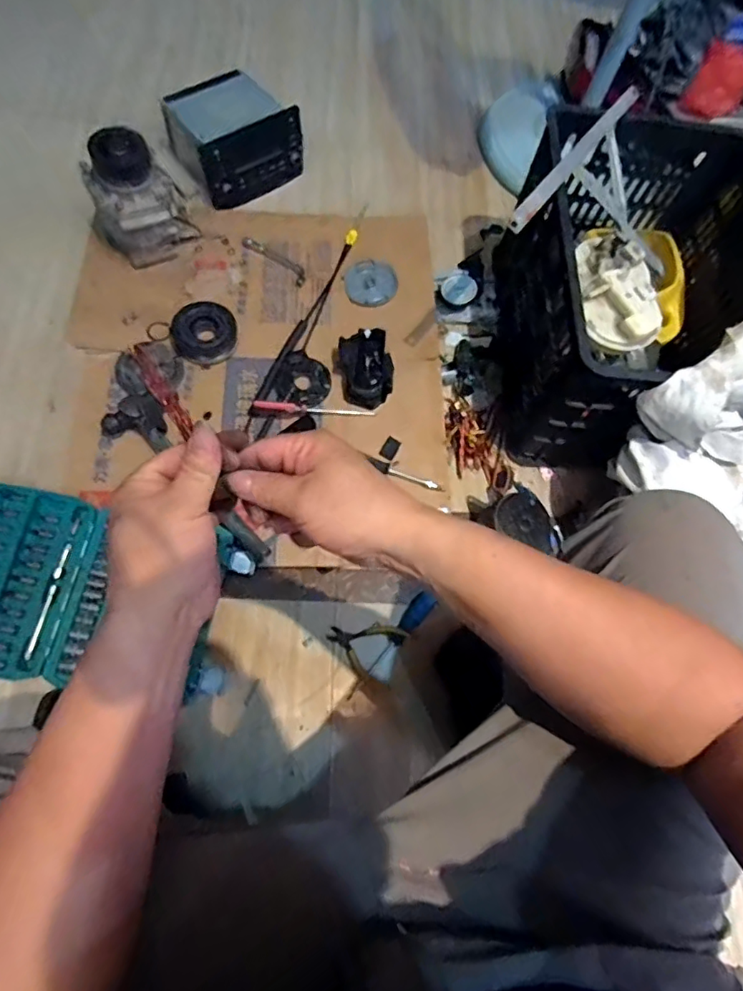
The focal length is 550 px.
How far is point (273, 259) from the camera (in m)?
1.003
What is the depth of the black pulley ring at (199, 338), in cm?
91.4
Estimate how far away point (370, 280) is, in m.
0.996
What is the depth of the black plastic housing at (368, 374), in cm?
90.7
